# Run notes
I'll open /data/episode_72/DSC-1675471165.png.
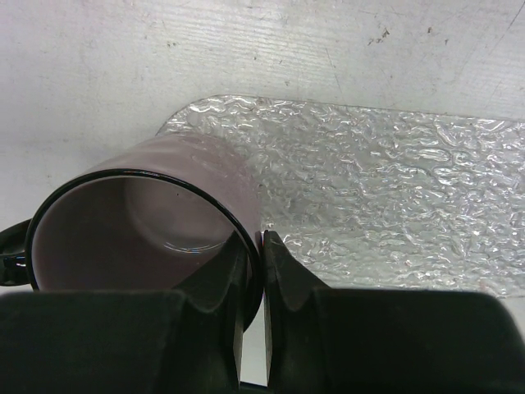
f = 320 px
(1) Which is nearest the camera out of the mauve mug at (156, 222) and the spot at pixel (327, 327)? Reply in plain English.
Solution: The closer one is the spot at pixel (327, 327).
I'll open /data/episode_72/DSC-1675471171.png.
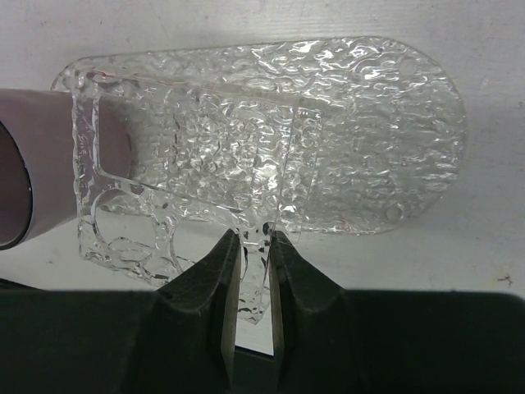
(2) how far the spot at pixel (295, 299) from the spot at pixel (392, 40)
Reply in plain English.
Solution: ~16.0 centimeters
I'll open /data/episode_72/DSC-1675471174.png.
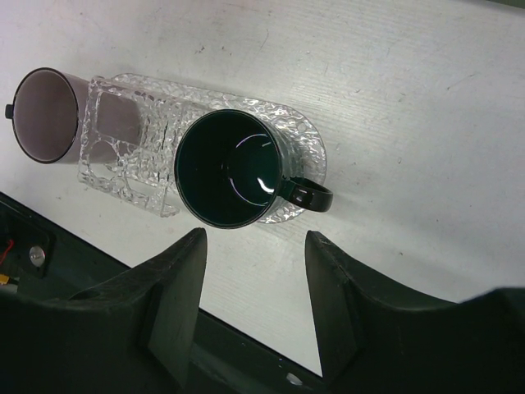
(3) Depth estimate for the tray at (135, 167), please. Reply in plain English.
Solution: About 27.6 centimeters.
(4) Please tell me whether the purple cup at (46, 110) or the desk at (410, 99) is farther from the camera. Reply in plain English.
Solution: The purple cup.
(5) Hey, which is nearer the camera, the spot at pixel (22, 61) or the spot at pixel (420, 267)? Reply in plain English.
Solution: That's the spot at pixel (420, 267).
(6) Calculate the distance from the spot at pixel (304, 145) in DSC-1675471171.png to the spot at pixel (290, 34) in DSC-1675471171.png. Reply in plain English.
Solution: Roughly 6.4 centimeters in a straight line.
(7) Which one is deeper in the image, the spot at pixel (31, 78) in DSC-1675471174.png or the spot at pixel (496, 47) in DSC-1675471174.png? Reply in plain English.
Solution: Probably the spot at pixel (31, 78) in DSC-1675471174.png.
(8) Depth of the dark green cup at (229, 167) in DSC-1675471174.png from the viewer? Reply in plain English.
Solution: I'd estimate 32.1 centimeters.
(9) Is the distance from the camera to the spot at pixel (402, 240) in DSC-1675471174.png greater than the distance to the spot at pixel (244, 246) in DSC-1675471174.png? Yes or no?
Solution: no
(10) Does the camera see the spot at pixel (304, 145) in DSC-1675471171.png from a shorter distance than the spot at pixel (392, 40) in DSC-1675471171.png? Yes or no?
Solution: no
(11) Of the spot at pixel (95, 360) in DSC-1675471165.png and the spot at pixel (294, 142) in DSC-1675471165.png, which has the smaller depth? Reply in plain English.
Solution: It's the spot at pixel (95, 360) in DSC-1675471165.png.
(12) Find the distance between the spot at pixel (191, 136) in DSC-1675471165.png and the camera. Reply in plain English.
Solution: 19.2 centimeters or so.
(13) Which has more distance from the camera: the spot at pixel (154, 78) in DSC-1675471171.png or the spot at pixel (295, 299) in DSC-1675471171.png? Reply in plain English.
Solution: I'd go with the spot at pixel (154, 78) in DSC-1675471171.png.
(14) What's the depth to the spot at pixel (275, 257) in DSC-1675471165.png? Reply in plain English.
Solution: The spot at pixel (275, 257) in DSC-1675471165.png sits about 10.5 centimeters away.
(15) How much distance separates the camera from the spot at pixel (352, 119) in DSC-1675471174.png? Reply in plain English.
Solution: About 28.6 centimeters from the camera.
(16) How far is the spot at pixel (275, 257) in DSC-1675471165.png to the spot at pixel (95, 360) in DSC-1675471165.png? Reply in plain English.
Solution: Roughly 7.8 centimeters in a straight line.
